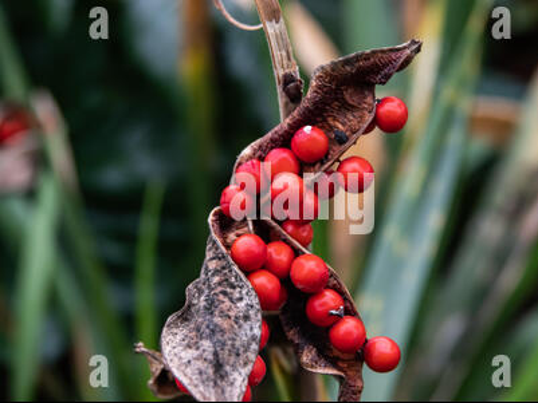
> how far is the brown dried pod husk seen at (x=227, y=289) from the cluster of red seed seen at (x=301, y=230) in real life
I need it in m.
~0.023 metres.
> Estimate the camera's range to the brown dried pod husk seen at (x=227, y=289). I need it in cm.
~18.2 centimetres.
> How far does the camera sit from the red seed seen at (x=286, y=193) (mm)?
~190 millimetres.
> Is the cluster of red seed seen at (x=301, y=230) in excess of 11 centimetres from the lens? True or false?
True.
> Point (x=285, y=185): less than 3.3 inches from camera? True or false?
False.
